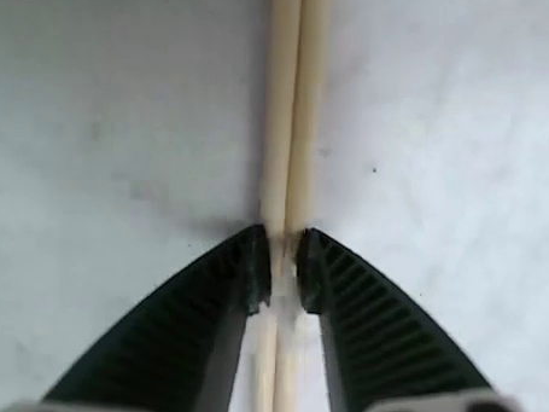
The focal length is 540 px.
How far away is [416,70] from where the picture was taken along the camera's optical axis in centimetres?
12.4

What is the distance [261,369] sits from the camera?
0.151m

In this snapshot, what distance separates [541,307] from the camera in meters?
0.144

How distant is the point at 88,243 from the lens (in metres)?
0.140

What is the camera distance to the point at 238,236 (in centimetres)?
12.8

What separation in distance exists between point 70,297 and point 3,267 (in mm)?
18

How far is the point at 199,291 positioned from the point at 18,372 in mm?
70

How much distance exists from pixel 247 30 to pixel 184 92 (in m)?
0.020

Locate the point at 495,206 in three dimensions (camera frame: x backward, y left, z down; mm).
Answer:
(-135, -56, 0)

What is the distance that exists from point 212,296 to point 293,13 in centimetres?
6.3

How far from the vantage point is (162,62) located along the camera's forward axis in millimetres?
125

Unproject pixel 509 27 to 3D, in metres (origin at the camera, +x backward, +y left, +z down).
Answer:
(-0.120, -0.054, -0.041)

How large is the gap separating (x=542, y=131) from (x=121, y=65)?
101 mm

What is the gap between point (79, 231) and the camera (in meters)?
0.139

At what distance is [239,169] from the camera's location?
0.133m

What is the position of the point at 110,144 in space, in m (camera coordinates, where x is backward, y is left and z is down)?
(-0.131, 0.038, -0.015)

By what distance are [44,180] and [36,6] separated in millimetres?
40

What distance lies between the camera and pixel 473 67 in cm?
12.3
